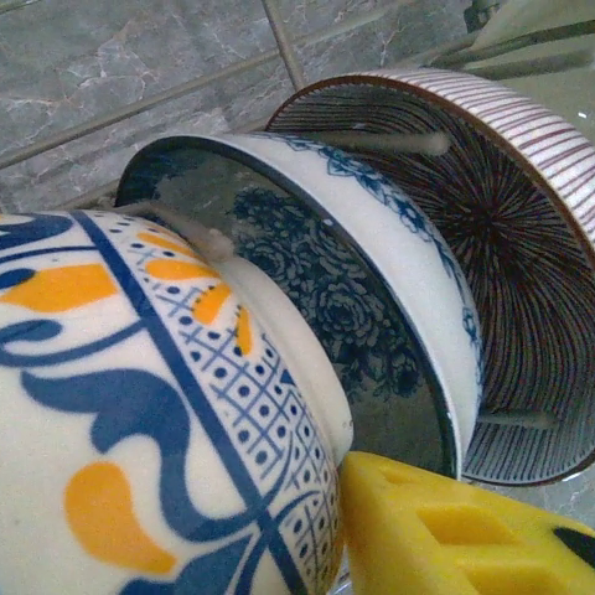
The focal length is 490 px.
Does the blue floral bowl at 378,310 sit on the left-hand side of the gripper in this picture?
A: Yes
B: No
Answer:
B: No
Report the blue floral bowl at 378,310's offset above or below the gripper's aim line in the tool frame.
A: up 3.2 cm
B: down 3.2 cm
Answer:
A: up 3.2 cm
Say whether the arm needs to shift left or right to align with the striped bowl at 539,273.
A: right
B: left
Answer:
A: right
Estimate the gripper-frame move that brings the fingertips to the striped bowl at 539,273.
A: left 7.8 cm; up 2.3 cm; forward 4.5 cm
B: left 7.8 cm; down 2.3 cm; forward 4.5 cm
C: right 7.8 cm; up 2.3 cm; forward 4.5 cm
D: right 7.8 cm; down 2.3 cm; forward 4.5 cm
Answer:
C: right 7.8 cm; up 2.3 cm; forward 4.5 cm
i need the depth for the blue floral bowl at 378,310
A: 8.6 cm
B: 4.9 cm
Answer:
A: 8.6 cm
